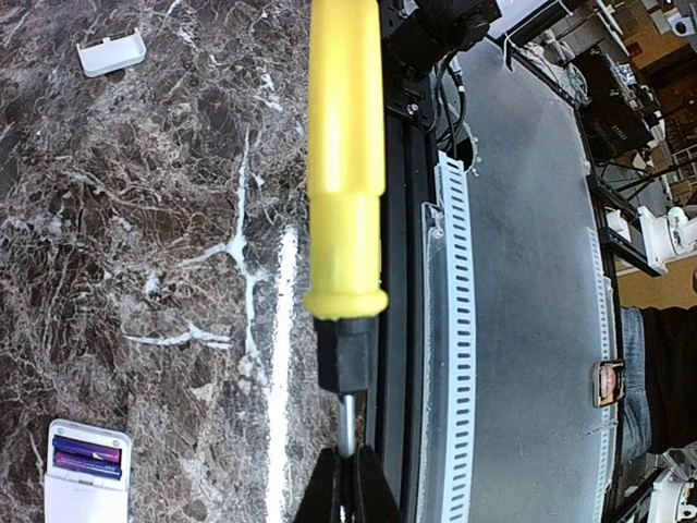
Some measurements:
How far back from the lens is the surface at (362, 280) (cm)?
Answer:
Roughly 7.7 centimeters from the viewpoint.
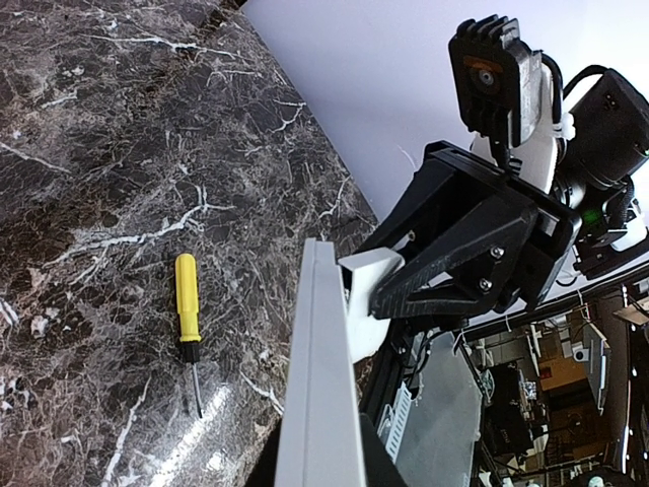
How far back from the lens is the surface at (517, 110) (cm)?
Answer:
Roughly 12.0 centimeters from the viewpoint.
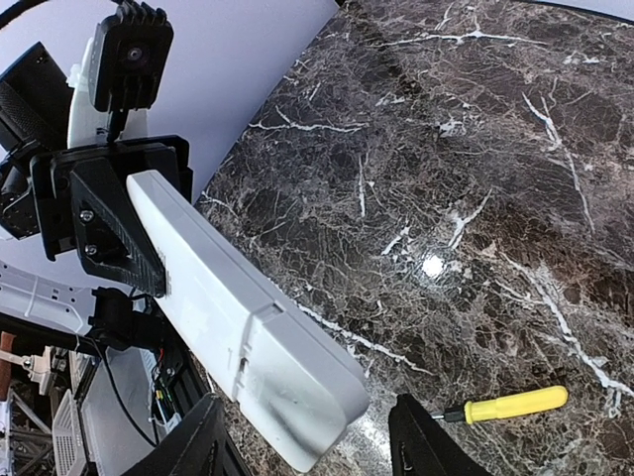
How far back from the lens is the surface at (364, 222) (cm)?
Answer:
Roughly 37.3 centimeters from the viewpoint.
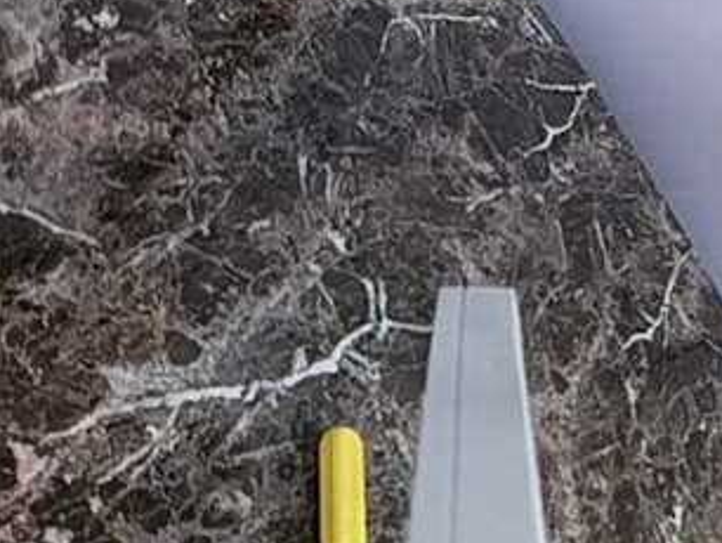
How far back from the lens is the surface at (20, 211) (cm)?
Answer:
Roughly 31.1 centimeters from the viewpoint.
